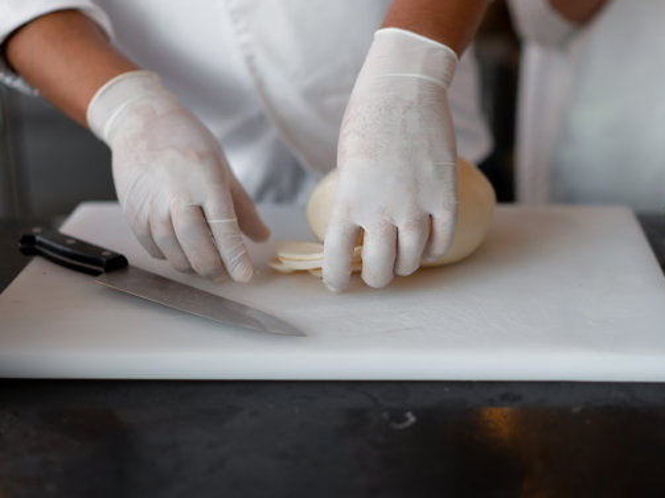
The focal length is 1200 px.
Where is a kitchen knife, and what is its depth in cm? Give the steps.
Position in the image: (148, 282)
Endpoints: (21, 237), (304, 334)
Apparent size = sqrt((304 - 21)**2 + (334 - 237)**2) = 299 px
Actual size ~ 26.5 cm
Depth = focal length * actual size / apparent size = 1200 * 26.5 / 299 = 106.4 cm
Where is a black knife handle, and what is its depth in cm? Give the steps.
Position in the image: (70, 251)
Endpoints: (20, 238), (124, 266)
Apparent size = sqrt((124 - 20)**2 + (266 - 238)**2) = 108 px
Actual size ~ 10.0 cm
Depth = focal length * actual size / apparent size = 1200 * 10.0 / 108 = 111.1 cm
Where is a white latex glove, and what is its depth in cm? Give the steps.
Position in the image: (394, 163)
Endpoints: (376, 284), (413, 33)
Apparent size = sqrt((413 - 376)**2 + (284 - 33)**2) = 254 px
Actual size ~ 21.9 cm
Depth = focal length * actual size / apparent size = 1200 * 21.9 / 254 = 103.5 cm
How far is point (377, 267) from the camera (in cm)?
103.1
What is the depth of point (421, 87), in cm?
105.5
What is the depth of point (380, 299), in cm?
105.6
